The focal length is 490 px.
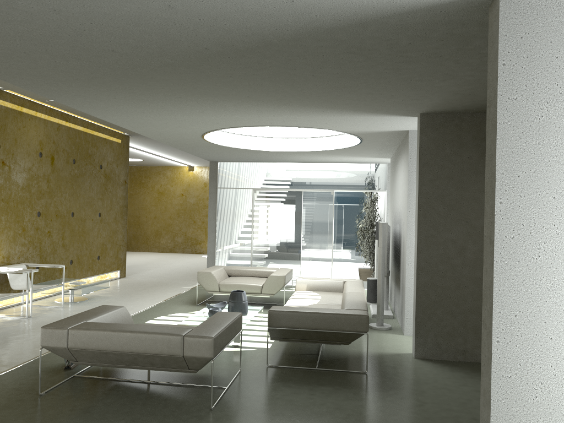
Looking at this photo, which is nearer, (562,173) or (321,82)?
(562,173)

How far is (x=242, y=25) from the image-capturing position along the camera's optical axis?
118 inches

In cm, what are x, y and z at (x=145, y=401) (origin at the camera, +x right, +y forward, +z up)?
(-111, 395, -154)

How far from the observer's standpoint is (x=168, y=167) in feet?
60.8

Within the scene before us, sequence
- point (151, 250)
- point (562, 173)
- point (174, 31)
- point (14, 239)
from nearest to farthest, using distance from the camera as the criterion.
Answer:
point (562, 173), point (174, 31), point (14, 239), point (151, 250)

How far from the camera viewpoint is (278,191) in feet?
35.0

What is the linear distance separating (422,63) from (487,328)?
80.6 inches

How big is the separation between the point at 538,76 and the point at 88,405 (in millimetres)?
3830

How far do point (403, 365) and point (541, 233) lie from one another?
306 cm

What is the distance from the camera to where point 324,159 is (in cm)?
998

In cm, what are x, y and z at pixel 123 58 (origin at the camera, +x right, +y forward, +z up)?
(-120, 371, 116)

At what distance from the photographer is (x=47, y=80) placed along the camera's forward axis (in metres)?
4.42

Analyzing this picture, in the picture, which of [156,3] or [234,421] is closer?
[156,3]

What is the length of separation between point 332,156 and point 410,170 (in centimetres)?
319

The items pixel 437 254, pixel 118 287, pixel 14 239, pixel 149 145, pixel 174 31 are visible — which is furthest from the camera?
pixel 149 145

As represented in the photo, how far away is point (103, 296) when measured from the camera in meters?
8.76

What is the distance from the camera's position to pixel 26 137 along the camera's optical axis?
7857mm

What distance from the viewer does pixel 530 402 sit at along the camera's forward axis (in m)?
2.44

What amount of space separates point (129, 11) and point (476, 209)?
4.04 m

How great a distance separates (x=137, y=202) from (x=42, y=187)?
34.5 feet

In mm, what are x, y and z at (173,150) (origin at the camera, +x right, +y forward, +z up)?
(-3097, 13906, 1733)

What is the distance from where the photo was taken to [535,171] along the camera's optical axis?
2.45m

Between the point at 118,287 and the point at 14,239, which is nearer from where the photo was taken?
the point at 14,239
